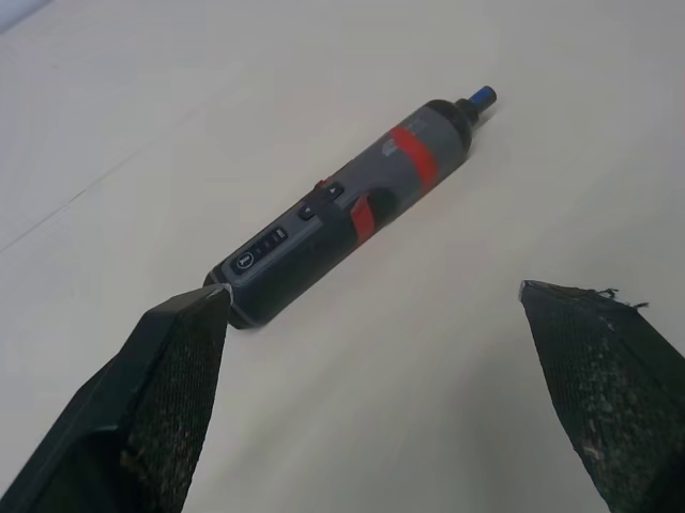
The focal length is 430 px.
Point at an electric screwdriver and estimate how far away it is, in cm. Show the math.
Pixel: (383, 181)
Edge pixels: (335, 173), (379, 228)
Apparent size = √((379 - 335)² + (228 - 173)²) = 70 px
Physical size ≈ 3.5 cm
Distance = focal length · physical size / apparent size = 430 · 3.5 / 70 = 21.5 cm
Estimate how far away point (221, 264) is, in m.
0.203
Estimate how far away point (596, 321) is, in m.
0.071
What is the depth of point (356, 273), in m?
0.213
